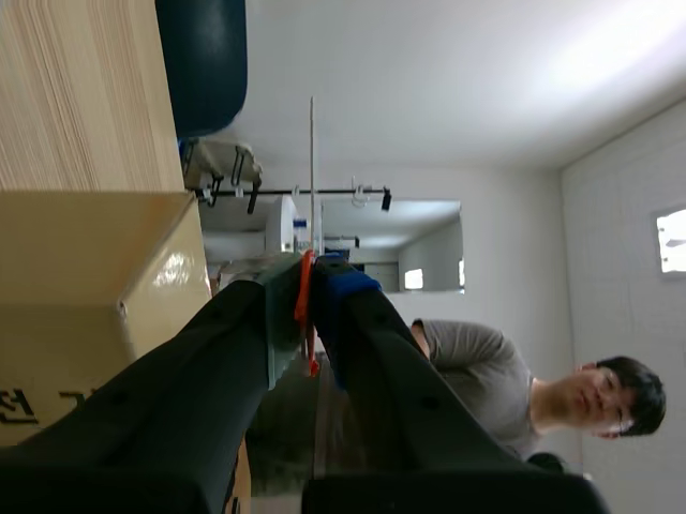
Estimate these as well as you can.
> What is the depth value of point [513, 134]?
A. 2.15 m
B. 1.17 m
A
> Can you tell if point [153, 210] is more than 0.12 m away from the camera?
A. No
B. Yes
B
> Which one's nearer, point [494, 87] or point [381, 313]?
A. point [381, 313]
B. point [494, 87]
A
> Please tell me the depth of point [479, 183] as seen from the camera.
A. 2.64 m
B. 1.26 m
A
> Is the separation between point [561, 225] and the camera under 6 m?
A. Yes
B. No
A
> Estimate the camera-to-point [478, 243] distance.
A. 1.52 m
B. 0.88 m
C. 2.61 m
C
